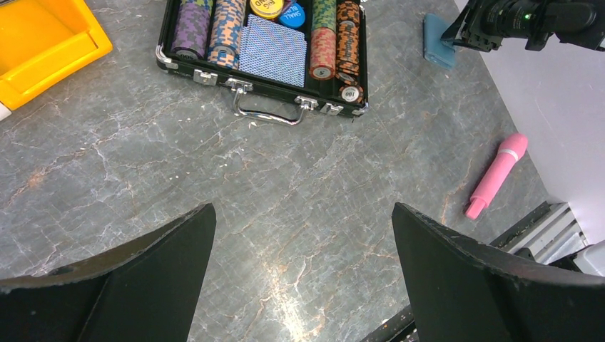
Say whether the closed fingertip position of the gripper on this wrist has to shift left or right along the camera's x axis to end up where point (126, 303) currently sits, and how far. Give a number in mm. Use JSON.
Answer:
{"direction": "left", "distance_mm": 42}

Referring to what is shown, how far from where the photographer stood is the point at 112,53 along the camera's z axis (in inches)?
14.77

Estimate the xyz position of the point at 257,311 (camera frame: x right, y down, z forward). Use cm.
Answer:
(-6.0, 16.7, 37.1)

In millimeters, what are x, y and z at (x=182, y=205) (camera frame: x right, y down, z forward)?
(-149, 39, 366)

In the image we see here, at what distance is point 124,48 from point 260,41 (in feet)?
0.565

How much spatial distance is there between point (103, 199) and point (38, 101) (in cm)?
12.7

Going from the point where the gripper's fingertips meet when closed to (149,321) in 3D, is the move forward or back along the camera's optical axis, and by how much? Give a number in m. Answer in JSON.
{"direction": "back", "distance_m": 0.063}

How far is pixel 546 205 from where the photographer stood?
2.226ft

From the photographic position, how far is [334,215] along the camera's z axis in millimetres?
446

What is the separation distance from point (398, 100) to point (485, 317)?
0.527m

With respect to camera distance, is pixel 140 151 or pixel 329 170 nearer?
pixel 140 151

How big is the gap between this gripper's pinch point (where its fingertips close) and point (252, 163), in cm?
27.7

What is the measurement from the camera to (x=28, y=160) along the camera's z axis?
31.6 centimetres

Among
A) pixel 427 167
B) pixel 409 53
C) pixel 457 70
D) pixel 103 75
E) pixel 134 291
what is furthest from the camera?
pixel 457 70

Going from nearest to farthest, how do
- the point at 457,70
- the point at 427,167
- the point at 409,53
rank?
the point at 427,167 < the point at 409,53 < the point at 457,70

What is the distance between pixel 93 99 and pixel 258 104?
0.646ft

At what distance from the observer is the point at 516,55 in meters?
0.672

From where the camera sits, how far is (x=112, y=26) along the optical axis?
0.383 m

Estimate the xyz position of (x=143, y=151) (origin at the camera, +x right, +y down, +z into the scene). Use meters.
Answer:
(-0.194, -0.025, 0.363)

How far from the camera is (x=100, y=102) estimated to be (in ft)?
1.172

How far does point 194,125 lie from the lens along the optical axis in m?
0.396

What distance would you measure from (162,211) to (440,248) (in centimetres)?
33.4

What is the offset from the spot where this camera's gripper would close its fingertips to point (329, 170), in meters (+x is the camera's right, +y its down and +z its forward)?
(0.035, -0.021, 0.313)

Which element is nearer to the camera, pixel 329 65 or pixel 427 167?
pixel 329 65

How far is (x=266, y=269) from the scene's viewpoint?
1.271 feet

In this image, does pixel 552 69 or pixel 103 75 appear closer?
pixel 103 75

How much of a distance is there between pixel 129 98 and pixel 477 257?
40.5 centimetres
